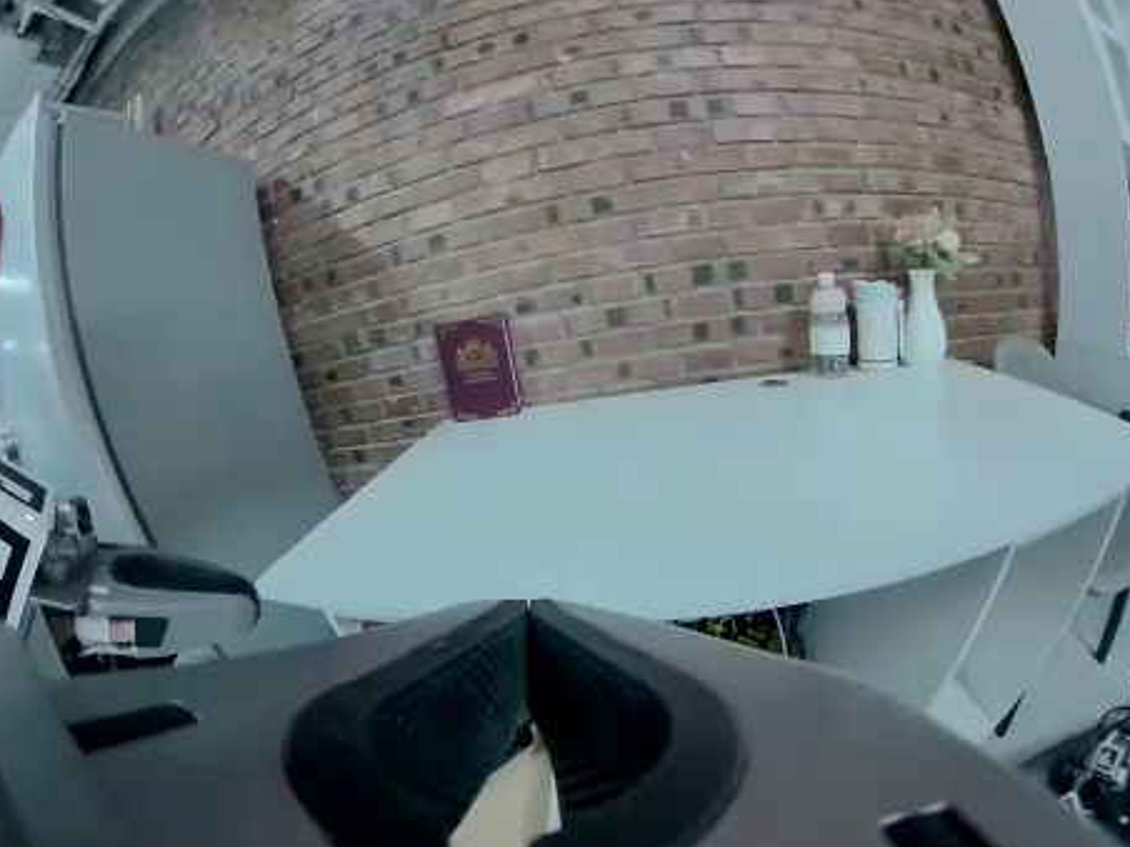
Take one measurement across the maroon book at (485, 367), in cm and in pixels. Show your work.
Real size ≈ 15.7 cm
Endpoints: (444, 375), (513, 362)
Apparent size = √((513 - 444)² + (375 - 362)²) = 70 px
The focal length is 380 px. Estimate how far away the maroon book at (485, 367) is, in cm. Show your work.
Depth = focal length × real size / apparent size = 380 × 15.7 / 70 = 85.2 cm
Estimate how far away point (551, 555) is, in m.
0.344
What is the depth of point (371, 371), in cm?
89.6
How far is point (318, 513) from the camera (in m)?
0.885
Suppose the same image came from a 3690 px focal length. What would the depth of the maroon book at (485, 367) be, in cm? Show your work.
Depth = focal length × real size / apparent size = 3690 × 15.7 / 70 = 827.6 cm
